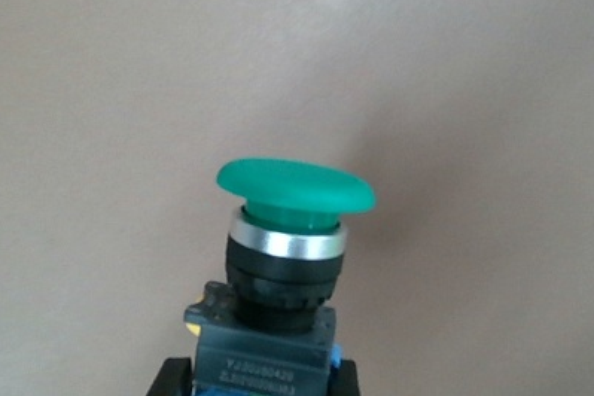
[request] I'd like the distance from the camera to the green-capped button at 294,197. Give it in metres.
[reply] 0.137 metres.
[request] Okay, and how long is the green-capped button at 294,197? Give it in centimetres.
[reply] 3.7 centimetres.
